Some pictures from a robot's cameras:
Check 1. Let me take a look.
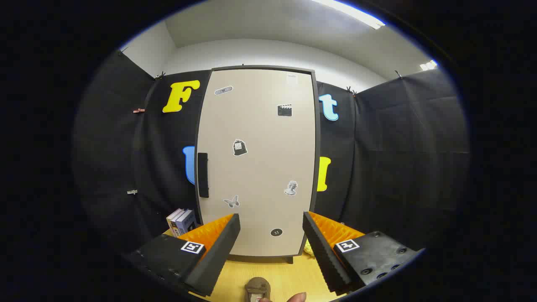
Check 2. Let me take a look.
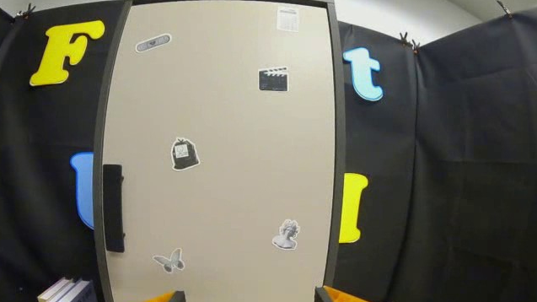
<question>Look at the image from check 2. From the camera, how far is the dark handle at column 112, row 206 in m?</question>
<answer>0.328 meters</answer>
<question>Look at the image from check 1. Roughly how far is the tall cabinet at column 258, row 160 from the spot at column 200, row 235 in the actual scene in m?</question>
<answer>0.310 meters</answer>
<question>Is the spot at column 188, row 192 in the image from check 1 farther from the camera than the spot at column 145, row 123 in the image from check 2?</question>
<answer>yes</answer>
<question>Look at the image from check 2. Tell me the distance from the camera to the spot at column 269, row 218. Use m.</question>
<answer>0.357 meters</answer>
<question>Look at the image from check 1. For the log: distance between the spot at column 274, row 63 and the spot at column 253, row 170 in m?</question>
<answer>1.307 meters</answer>
